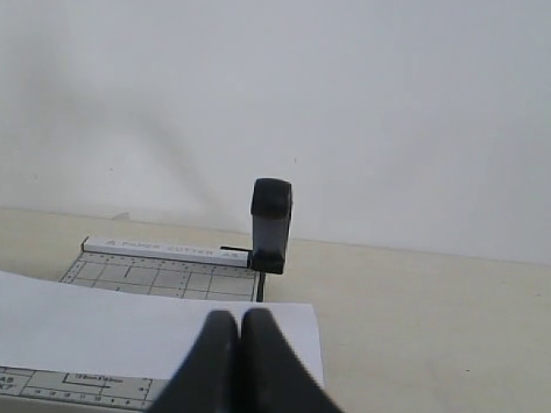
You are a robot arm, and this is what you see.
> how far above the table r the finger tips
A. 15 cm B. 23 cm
B
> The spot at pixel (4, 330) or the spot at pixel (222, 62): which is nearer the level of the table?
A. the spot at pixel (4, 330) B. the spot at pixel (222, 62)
A
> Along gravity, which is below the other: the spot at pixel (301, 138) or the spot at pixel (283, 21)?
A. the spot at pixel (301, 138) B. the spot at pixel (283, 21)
A
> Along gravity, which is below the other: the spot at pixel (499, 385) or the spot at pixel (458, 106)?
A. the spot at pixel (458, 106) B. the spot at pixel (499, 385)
B
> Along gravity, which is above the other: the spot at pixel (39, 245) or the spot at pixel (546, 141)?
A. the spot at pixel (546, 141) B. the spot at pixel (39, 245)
A
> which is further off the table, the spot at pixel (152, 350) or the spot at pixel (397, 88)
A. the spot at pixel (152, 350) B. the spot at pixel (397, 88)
B
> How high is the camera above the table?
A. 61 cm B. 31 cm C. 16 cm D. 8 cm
B
